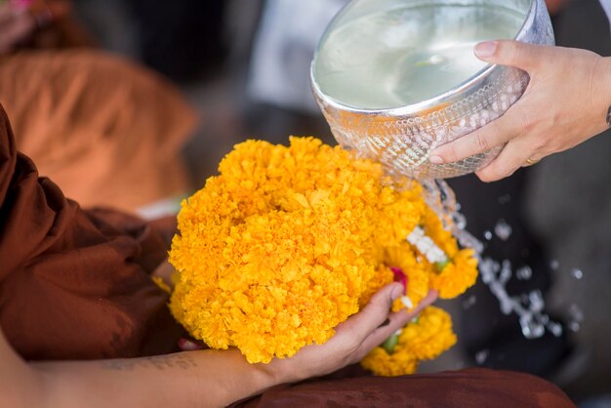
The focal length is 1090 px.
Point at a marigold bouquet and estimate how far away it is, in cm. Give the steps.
Pixel: (310, 255)
Edge pixels: (173, 240), (474, 272)
Span in pixels = sqrt((474 - 173)^2 + (272 - 240)^2) = 303 px
True span: about 32.0 cm
Distance from the camera = focal length * true span / span in pixels = 1090 * 32.0 / 303 = 115.1 cm
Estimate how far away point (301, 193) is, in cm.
117.1
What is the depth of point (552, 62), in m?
1.09
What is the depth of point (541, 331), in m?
1.63
